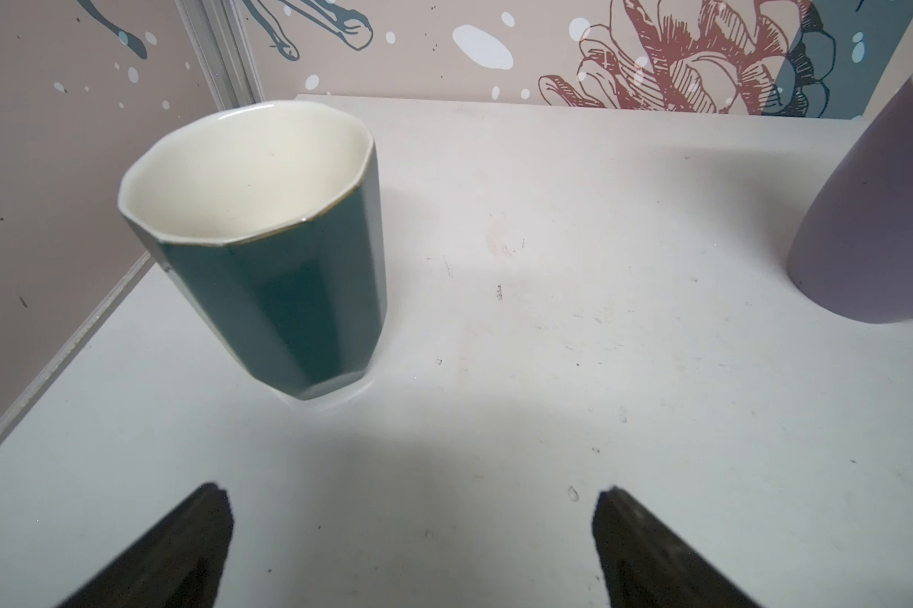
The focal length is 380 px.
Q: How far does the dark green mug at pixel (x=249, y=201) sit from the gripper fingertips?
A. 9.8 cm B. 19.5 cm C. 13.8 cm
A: C
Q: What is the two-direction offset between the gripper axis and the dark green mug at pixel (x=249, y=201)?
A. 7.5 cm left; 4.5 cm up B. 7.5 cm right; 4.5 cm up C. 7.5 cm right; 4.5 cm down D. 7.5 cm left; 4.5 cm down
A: A
